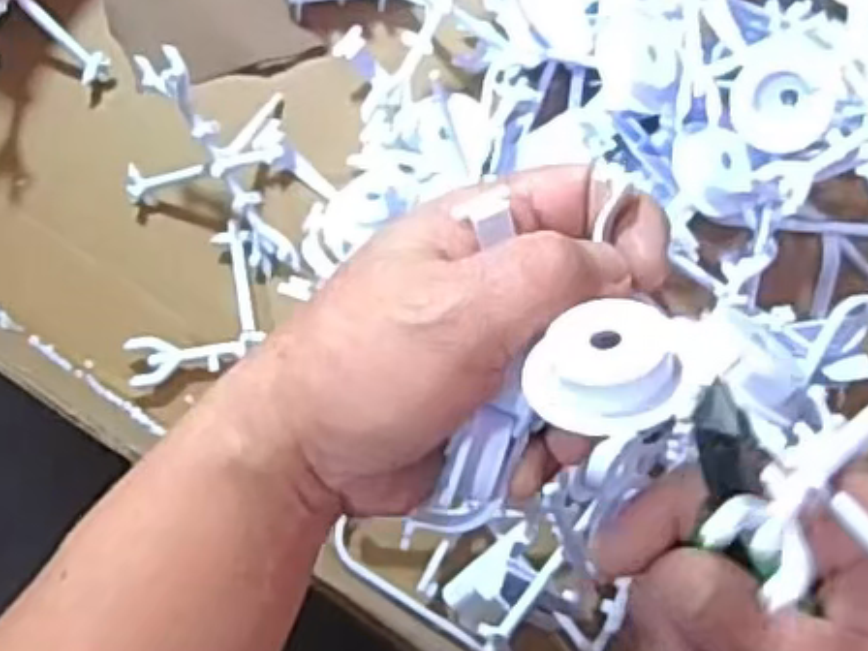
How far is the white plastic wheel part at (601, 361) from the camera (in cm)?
26.7
